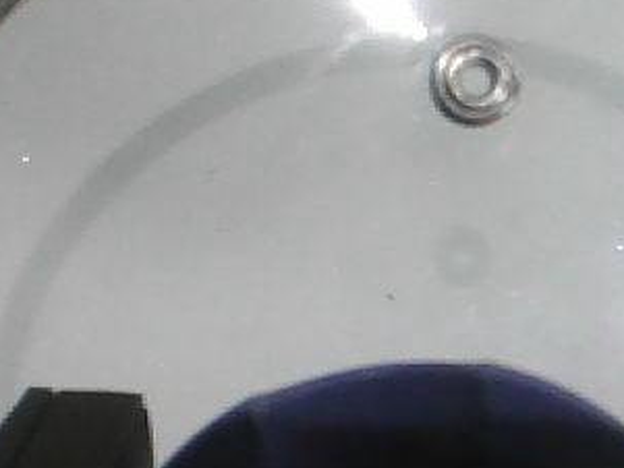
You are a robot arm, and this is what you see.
Prompt: how far away is point [477, 160] from the camera in this shot
Answer in inches.
Response: Depth: 7.3 inches.

Prompt: At what distance from the camera does point [448, 11] appear in inches?
Response: 7.0 inches or so.

Prompt: What's the depth to point [168, 83] in inches?
Response: 7.4 inches or so.

Prompt: Compute the depth of point [73, 201] in camera coordinates. Answer in inches.
Response: 7.6 inches, roughly.

Prompt: What's the distance from my viewpoint to point [413, 342] in inches?
Response: 7.6 inches or so.

Prompt: What is the distance between the camera and point [34, 313] in inches?
Response: Around 7.9 inches.

Prompt: What's the spatial distance between point [34, 313] and point [492, 340] in inches?
Response: approx 3.4 inches

